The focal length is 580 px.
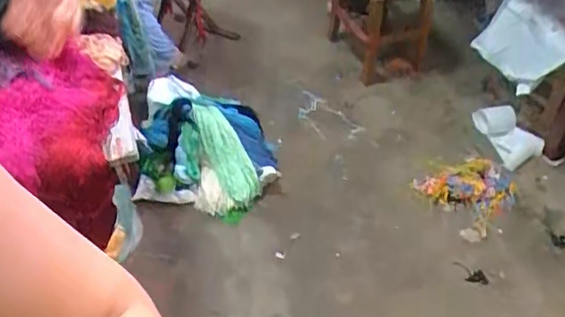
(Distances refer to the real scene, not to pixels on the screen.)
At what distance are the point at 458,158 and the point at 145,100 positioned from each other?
109.0 cm

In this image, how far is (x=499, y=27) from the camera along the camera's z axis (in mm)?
1802

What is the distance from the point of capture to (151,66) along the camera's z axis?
2.21 metres

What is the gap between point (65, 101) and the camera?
1.18m

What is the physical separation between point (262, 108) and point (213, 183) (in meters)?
0.85

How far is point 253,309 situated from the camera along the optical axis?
1.56m

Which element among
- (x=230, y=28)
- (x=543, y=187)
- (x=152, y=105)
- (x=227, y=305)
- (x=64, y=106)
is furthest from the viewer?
(x=230, y=28)

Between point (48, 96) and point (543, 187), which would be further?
point (543, 187)

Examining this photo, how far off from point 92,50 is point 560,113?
1.43 meters

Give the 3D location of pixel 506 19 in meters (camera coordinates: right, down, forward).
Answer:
(0.666, -0.415, 1.721)

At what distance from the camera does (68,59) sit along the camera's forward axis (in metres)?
1.27

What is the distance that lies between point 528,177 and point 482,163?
0.18 m

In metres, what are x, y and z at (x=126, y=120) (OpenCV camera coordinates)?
(-0.340, -0.083, 1.265)

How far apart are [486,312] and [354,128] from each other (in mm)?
695

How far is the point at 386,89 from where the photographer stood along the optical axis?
6.944 ft

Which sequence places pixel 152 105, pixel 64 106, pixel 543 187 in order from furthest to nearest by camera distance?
pixel 152 105 → pixel 543 187 → pixel 64 106

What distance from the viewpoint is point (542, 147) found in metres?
1.76

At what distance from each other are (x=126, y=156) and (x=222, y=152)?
0.68 metres

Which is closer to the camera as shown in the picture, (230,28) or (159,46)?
(159,46)

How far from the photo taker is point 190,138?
1.83 metres

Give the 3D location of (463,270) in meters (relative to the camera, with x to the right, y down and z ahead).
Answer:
(0.502, 0.313, 1.606)

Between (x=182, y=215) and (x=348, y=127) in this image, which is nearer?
(x=182, y=215)

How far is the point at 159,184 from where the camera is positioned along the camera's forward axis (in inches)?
68.88
